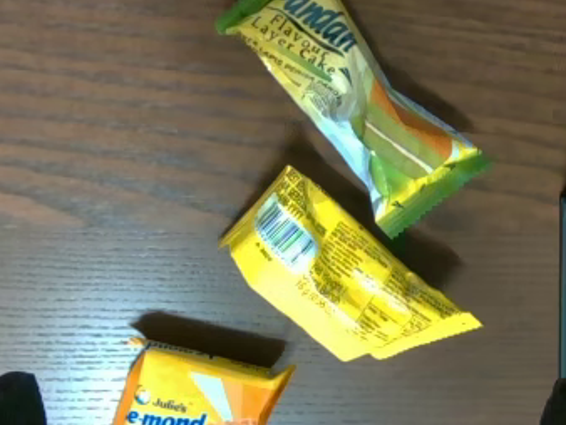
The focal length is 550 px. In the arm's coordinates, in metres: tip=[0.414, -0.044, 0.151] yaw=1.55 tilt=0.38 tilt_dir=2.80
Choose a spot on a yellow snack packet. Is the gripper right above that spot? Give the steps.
Yellow snack packet: at (312, 260)
Spot straight below the gripper: (246, 259)
Error right in the picture ≈ 0.027 m
Error up in the picture ≈ 0.002 m
Picture right, in the arm's axes = (cos(yaw), sin(yaw)) = (cos(1.55), sin(1.55)) = (0.021, 1.000)
Picture up, in the arm's axes = (-sin(yaw), cos(yaw)) = (-1.000, 0.021)
Move = error right × picture right + error up × picture up = 0.027 × (0.021, 1.000) + 0.002 × (-1.000, 0.021) = (-0.001, 0.027) m
Goal = tip + move = (0.414, -0.044) + (-0.001, 0.027) = (0.413, -0.017) m
Distance to move = √((-0.001)² + 0.027²) = 0.027 m
Lined up (within 0.02 m)? 0.027 ≥ 0.02, so no
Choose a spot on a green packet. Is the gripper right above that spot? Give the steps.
Green packet: at (409, 154)
Spot straight below the gripper: (246, 259)
Error right in the picture ≈ 0.065 m
Error up in the picture ≈ 0.044 m
Picture right, in the arm's axes = (cos(yaw), sin(yaw)) = (cos(1.55), sin(1.55)) = (0.021, 1.000)
Picture up, in the arm's axes = (-sin(yaw), cos(yaw)) = (-1.000, 0.021)
Move = error right × picture right + error up × picture up = 0.065 × (0.021, 1.000) + 0.044 × (-1.000, 0.021) = (-0.043, 0.066) m
Goal = tip + move = (0.414, -0.044) + (-0.043, 0.066) = (0.371, 0.022) m
Distance to move = √((-0.043)² + 0.066²) = 0.079 m
Lined up (within 0.02 m)? 0.079 ≥ 0.02, so no
